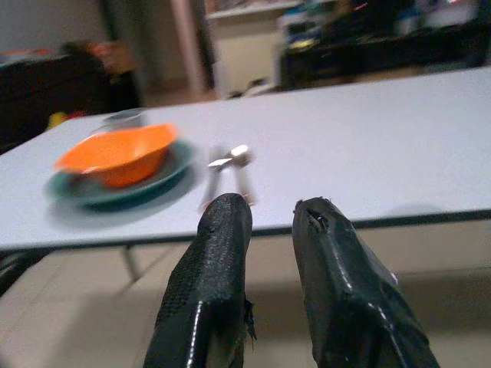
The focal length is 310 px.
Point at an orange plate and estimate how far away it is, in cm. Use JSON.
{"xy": [132, 165], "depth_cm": 42.3}
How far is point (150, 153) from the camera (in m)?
0.429
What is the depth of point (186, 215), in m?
0.392
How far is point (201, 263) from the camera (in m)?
0.064
